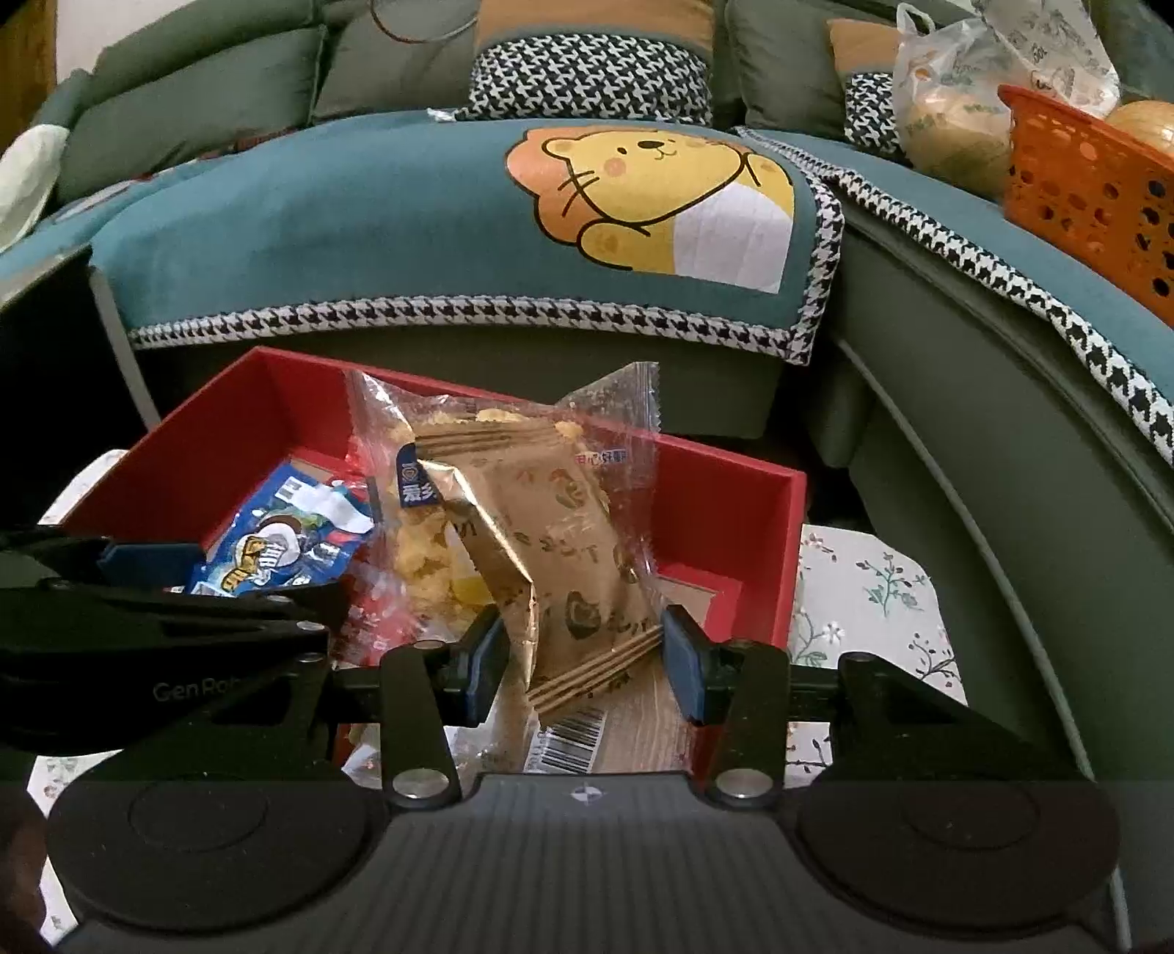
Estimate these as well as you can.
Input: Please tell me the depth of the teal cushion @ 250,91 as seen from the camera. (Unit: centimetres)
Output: That's 72.6 cm.
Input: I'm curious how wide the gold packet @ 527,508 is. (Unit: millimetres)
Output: Around 40 mm, I'd say.
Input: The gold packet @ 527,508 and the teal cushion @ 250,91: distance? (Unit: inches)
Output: Roughly 47.9 in.
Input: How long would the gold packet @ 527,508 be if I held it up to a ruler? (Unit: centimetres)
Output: Probably 8.0 cm.
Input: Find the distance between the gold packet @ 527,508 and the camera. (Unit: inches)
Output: It's roughly 5.7 in from the lens.
